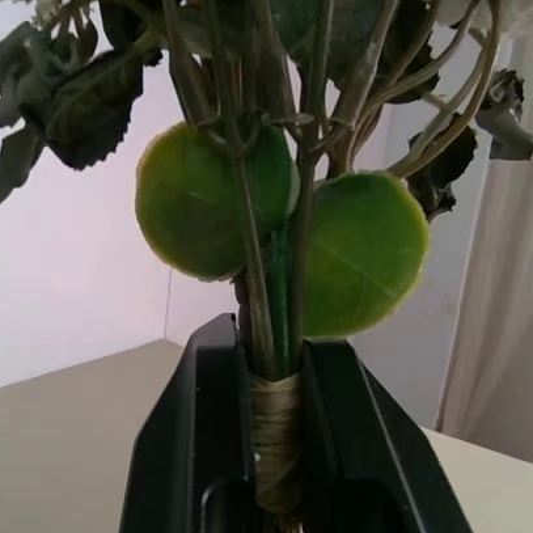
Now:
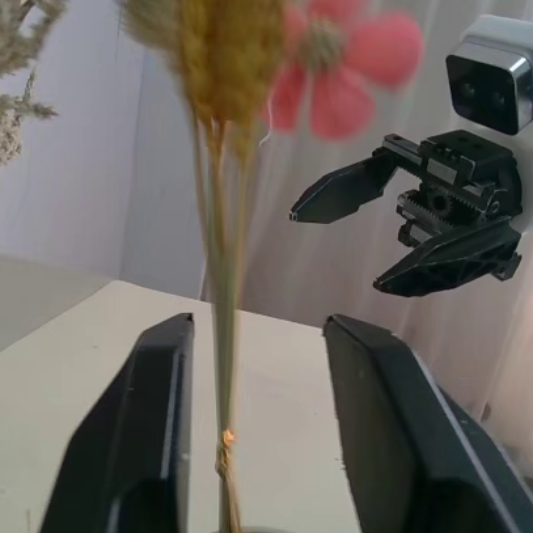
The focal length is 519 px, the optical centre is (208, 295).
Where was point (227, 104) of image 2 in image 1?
moved
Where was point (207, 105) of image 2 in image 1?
moved
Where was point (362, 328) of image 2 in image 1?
on the gripper
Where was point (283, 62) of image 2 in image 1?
moved
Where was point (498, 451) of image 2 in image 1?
on the gripper
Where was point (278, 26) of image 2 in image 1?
moved
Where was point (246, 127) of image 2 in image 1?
moved
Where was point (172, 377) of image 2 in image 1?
on the gripper
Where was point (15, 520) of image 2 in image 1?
out of view
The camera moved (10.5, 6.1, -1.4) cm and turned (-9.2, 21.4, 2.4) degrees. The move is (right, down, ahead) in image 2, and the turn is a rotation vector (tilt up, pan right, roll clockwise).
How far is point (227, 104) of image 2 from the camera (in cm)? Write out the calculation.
Match in image 1: it moved, so can't triangulate
Depth ≈ 9.1 cm
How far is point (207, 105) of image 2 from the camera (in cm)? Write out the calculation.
Match in image 1: it moved, so can't triangulate
Depth ≈ 9.2 cm
